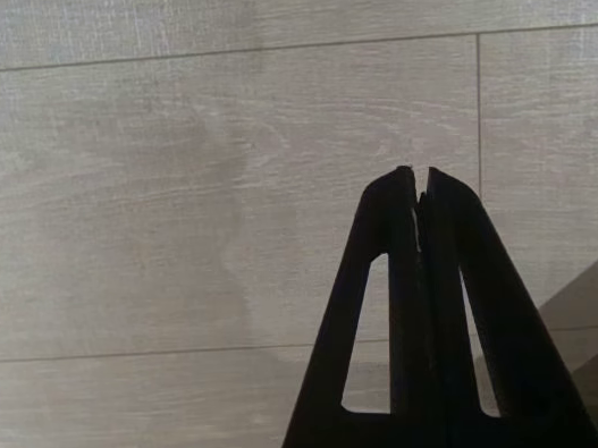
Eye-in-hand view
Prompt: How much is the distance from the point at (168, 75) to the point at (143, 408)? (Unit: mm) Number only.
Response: 236

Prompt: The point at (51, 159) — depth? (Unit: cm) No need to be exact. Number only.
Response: 46

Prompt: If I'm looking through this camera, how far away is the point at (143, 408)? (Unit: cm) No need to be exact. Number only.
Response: 52

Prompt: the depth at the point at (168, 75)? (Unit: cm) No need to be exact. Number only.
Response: 43

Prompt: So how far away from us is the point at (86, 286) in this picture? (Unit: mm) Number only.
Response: 492

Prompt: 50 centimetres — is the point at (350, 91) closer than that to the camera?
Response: Yes.

